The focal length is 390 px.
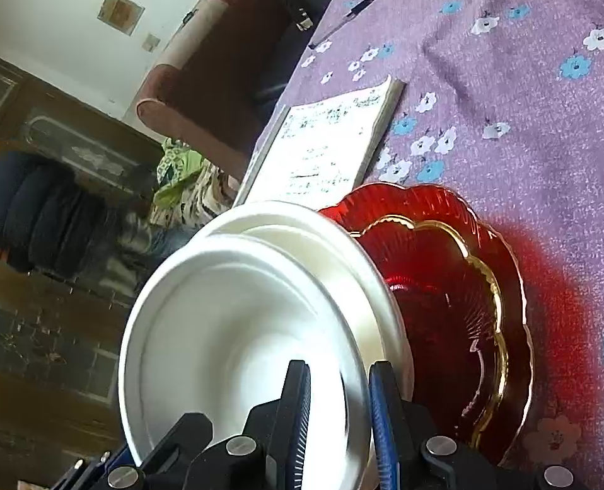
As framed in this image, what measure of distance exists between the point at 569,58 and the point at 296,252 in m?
0.216

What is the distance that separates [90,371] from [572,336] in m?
3.164

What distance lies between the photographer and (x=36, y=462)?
84.67 inches

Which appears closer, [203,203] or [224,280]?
[224,280]

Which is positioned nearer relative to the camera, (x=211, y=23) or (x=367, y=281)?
(x=367, y=281)

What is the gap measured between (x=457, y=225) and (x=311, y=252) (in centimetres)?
7.1

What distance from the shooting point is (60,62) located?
2469mm

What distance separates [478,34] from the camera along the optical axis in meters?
0.260

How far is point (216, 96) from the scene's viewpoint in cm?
135.1

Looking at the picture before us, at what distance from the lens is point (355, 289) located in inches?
5.43

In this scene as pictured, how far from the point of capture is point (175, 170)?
212.8 centimetres

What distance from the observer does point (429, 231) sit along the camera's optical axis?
184 mm

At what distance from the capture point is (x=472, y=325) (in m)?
0.153

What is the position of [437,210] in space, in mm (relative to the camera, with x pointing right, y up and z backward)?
(64, 18, -178)

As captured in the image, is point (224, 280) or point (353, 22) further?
point (353, 22)

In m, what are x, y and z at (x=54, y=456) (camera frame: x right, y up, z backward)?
(-2.003, -1.575, -2.257)

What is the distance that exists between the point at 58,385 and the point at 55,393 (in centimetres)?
7.2
